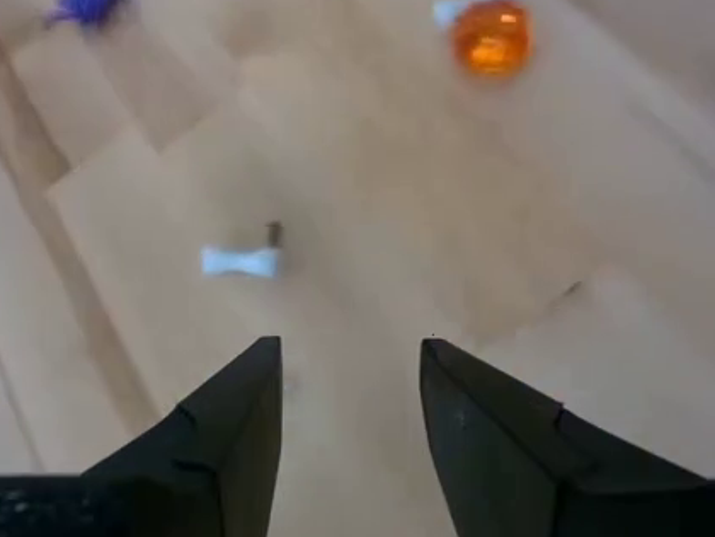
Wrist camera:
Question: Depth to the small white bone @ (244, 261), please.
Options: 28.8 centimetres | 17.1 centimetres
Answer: 17.1 centimetres

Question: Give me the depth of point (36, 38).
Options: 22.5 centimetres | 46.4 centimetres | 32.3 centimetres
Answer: 22.5 centimetres

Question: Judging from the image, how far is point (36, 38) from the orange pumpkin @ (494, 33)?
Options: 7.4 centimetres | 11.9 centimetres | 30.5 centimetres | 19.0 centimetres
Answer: 19.0 centimetres

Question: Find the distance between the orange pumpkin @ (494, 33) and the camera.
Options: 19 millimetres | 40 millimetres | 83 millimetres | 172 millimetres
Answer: 172 millimetres

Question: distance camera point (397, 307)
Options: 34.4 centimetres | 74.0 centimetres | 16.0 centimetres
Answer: 16.0 centimetres

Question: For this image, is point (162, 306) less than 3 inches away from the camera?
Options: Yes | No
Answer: No

